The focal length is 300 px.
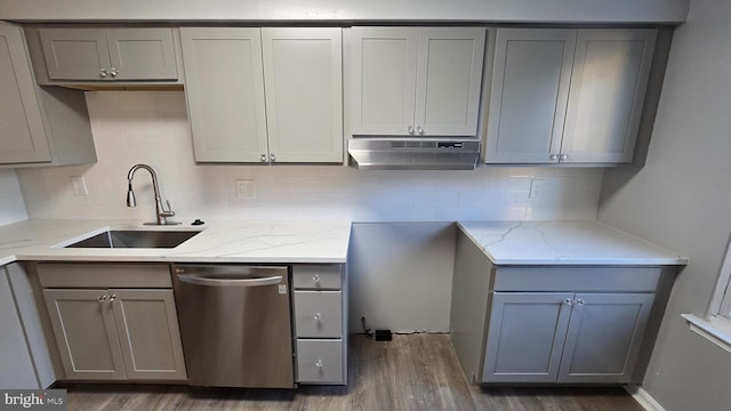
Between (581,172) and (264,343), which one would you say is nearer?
(264,343)

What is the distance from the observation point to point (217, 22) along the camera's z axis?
1589mm

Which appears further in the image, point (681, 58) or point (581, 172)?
point (581, 172)

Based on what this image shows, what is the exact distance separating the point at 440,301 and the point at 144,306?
1927mm

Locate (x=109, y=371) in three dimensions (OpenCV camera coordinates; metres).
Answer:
(-1.49, 0.96, 1.73)

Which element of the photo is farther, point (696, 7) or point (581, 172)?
point (581, 172)

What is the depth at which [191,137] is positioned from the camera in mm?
1820

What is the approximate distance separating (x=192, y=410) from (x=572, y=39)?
2.93m

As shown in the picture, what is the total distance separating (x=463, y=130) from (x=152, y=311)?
6.56 feet

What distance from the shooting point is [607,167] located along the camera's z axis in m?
1.87

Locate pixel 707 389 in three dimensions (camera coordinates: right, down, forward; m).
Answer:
(1.60, 0.86, 1.39)

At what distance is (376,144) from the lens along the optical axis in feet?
5.49

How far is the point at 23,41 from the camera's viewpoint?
1.60m

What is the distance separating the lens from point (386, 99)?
1660 millimetres

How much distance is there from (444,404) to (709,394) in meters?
1.22

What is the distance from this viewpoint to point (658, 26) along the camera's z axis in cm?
158

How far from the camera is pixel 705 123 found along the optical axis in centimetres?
143

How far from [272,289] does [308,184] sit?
31.5 inches

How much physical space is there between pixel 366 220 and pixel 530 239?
1059mm

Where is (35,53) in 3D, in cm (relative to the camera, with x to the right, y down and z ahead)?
(-179, -83, 162)

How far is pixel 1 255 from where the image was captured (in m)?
1.49
